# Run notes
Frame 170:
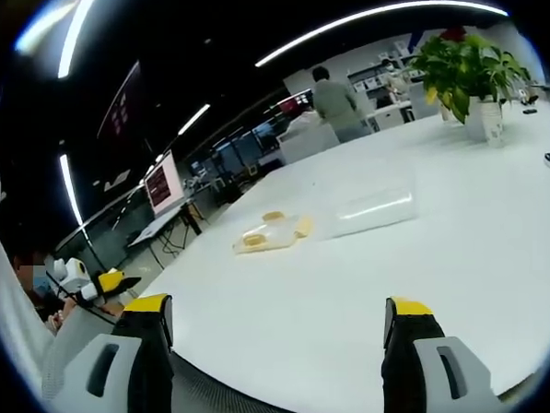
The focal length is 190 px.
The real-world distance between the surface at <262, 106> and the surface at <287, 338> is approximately 237.2 in.
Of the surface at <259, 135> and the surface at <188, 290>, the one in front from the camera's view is the surface at <188, 290>.
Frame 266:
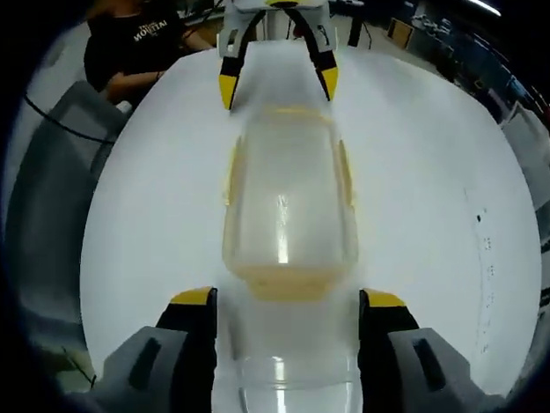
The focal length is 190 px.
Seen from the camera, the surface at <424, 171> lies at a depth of 6.9 in.
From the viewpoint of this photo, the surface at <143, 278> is 5.8 in away.
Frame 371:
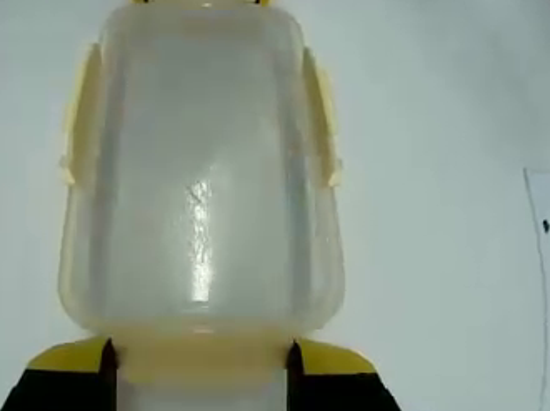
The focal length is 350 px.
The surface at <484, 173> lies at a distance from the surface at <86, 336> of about 11.0 in.
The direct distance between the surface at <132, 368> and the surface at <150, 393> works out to 1.7 in.
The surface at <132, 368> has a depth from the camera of 4.4 in.
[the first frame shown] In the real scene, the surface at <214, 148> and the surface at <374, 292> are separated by 234.2 in, point to point.
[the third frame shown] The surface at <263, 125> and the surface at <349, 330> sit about 4.4 in from each other.
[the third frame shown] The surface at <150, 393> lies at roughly 5.6 in from the camera.
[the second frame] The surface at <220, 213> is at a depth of 6.7 in.
